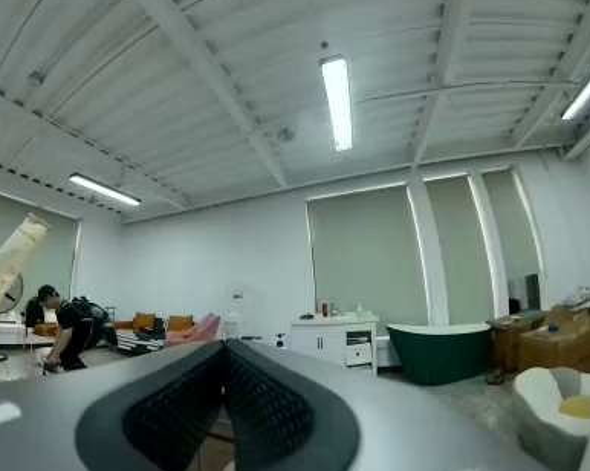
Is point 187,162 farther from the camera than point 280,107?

Yes.

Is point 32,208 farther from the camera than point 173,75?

Yes.

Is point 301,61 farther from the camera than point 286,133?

No.

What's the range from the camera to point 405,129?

2.73 m.

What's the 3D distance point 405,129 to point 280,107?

1.62 m.

